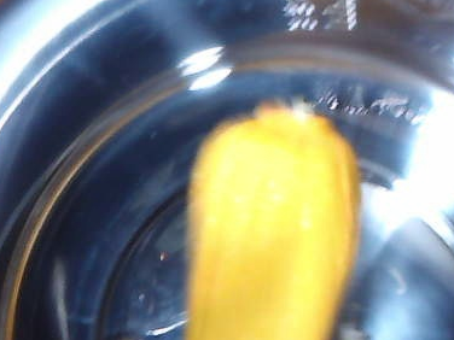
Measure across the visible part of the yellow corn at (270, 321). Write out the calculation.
Actual size ~ 3.4 cm
Endpoints: (188, 313), (333, 328)
Size in the image = sqrt((333 - 188)**2 + (328 - 313)**2) = 146 px
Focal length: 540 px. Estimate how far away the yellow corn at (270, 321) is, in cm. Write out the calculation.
Depth = focal length * actual size / size in the image = 540 * 3.4 / 146 = 12.6 cm
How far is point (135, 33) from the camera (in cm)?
13.9
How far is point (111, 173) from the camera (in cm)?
16.7
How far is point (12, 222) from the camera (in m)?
0.161
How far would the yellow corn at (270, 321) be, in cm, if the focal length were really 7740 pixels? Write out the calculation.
Depth = focal length * actual size / size in the image = 7740 * 3.4 / 146 = 180.2 cm
